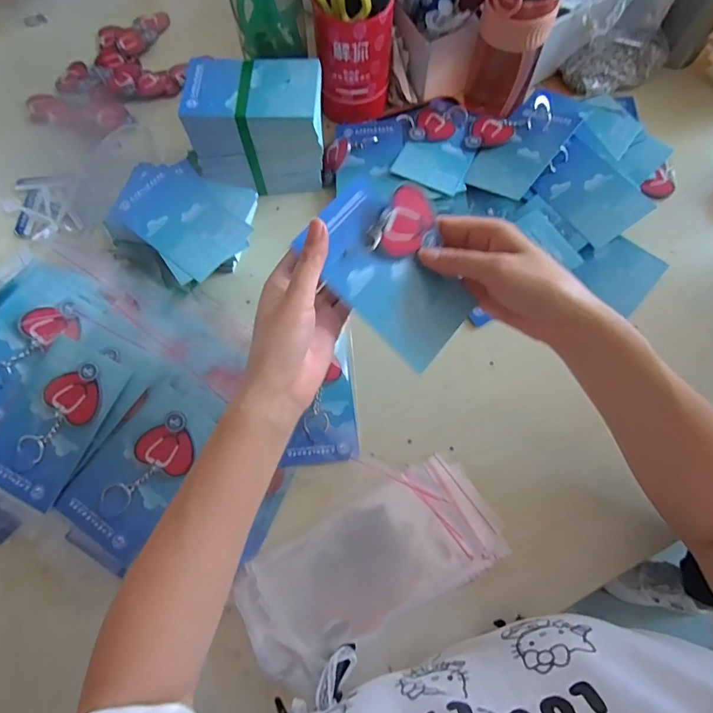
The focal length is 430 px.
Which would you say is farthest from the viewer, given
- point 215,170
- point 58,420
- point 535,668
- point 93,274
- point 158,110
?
point 158,110

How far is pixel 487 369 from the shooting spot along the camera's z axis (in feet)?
1.466

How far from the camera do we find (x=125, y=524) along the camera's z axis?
0.353 metres

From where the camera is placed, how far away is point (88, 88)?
59.5cm

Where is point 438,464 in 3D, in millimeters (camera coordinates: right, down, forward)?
(78, 104, 407)

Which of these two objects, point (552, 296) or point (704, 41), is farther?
point (704, 41)

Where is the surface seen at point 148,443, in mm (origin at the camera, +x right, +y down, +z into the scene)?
(-182, 76, 369)

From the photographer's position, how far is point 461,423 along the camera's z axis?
0.429m

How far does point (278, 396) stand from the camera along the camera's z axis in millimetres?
281

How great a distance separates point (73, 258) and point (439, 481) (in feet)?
1.354

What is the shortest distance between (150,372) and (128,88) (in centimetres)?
44.5

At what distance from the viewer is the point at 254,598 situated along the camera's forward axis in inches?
14.03

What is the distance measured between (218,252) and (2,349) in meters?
0.211

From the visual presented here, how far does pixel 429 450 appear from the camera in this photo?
0.415m

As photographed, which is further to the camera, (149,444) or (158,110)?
(158,110)

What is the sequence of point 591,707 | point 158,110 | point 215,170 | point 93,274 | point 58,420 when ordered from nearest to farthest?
point 591,707 < point 58,420 < point 93,274 < point 215,170 < point 158,110

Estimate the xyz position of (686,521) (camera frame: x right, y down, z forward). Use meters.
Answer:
(0.258, 0.130, 0.338)

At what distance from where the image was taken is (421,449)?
416 millimetres

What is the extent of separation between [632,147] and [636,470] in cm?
39.3

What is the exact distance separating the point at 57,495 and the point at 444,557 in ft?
1.099

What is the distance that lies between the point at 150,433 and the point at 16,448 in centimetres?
10.8

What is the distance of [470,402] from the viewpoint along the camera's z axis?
1.433 feet
